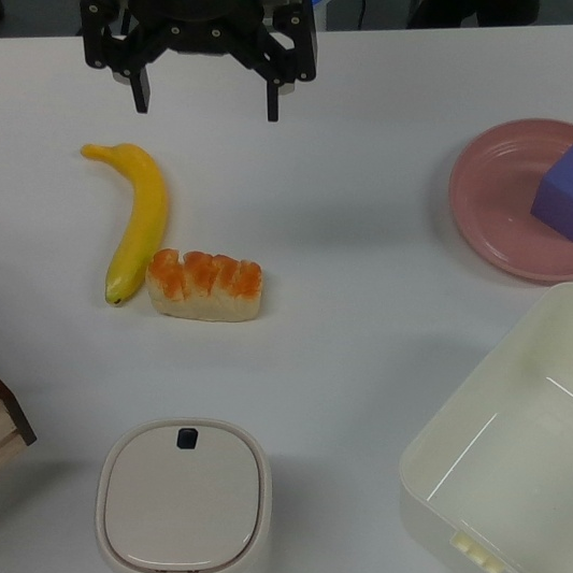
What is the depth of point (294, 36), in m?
0.60
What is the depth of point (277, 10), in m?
0.59
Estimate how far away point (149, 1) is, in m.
0.56
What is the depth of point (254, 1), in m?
0.58
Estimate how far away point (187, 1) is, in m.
0.55
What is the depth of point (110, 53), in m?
0.63
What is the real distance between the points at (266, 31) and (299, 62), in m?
0.03
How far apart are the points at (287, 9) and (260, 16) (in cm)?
1.7
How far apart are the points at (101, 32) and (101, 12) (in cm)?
1.8
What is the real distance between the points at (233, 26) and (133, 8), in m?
0.06
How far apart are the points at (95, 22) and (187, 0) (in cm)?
8.3
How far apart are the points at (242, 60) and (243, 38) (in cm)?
1.5
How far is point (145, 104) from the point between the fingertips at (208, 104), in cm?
4.4
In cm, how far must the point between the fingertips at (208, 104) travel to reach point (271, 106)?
5.0
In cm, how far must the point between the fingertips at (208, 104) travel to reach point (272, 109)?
5.0
